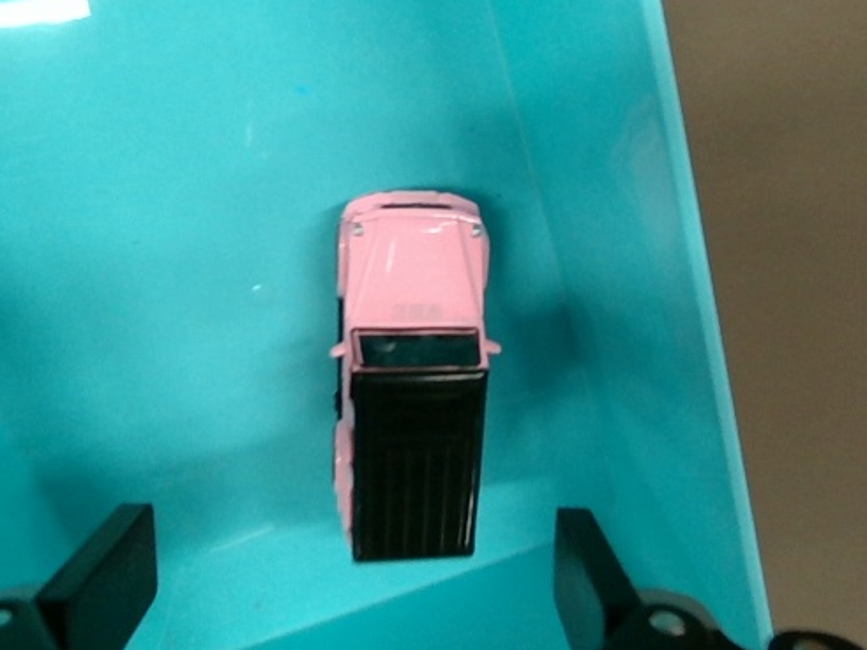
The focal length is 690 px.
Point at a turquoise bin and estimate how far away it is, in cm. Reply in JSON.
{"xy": [129, 69], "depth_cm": 22.4}
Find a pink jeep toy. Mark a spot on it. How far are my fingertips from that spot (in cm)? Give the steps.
Where the fingertips would meet: at (361, 523), depth ≈ 16.4 cm
Pink jeep toy: at (412, 350), depth ≈ 22.3 cm
Ahead = object depth - fingertip depth = 22.3 - 16.4 = 5.9 cm
Right of the fingertips ≈ 1.3 cm
Down from the fingertips ≈ -3.5 cm
Total distance = sqrt(ahead^2 + right^2 + down^2) = sqrt(5.9^2 + 1.3^2 + (-3.5)^2) = 7.0 cm
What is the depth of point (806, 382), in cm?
28.8
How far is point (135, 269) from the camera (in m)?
0.243
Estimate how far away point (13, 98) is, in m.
0.222
